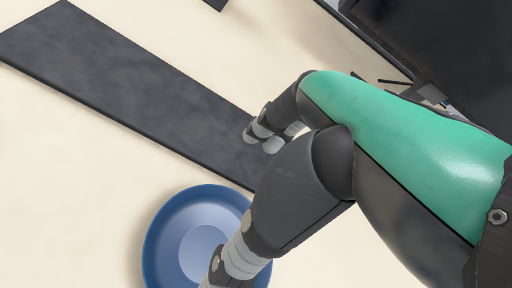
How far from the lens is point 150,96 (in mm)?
508

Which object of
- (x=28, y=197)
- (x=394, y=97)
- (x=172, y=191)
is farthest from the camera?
(x=172, y=191)

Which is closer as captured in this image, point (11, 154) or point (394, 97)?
point (394, 97)

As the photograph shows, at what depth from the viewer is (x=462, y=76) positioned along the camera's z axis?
78.5 centimetres

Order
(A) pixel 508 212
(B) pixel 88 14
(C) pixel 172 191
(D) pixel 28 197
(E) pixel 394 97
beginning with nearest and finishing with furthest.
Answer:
1. (A) pixel 508 212
2. (E) pixel 394 97
3. (D) pixel 28 197
4. (C) pixel 172 191
5. (B) pixel 88 14

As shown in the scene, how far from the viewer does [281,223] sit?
4.33 inches

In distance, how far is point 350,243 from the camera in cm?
62.8

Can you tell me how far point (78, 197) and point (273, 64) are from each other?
635 mm

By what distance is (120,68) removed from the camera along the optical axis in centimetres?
50.2

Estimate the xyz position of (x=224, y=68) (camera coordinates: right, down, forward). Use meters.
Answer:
(-0.086, -0.205, 0.685)

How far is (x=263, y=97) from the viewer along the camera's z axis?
713 millimetres

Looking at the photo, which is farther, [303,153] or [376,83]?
[376,83]

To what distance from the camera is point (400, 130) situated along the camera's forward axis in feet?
0.256

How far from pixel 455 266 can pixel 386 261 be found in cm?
72.8

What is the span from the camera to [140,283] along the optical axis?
37.6 centimetres

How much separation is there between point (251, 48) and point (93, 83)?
1.555 ft

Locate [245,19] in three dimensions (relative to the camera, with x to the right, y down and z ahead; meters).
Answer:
(-0.035, -0.419, 0.848)

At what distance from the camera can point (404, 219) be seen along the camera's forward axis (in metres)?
0.069

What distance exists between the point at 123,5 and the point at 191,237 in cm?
56.1

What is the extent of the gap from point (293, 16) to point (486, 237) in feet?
3.728

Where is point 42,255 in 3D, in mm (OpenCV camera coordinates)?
(-285, 149, 336)

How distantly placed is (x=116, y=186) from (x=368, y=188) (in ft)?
1.428
